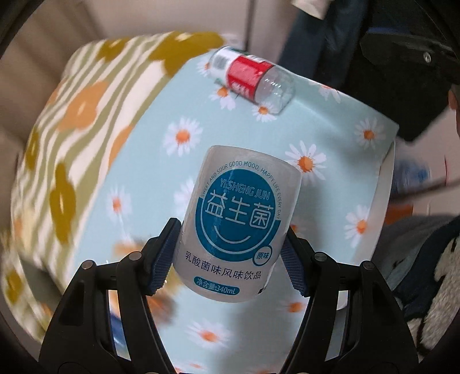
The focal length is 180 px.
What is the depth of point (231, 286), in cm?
7.0
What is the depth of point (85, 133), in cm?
48.7
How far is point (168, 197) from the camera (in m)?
0.23
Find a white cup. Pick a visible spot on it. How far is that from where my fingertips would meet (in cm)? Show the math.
Where the fingertips would meet: at (228, 222), depth ≈ 13.1 cm
White cup: at (245, 195), depth ≈ 7.3 cm
Forward = object depth − fingertip depth = 7.3 − 13.1 = -5.8 cm
Right of the fingertips ≈ 0.7 cm
Down from the fingertips ≈ -2.7 cm
Straight-line distance = √(forward² + right² + down²) = √((-5.8)² + 0.7² + (-2.7)²) = 6.4 cm
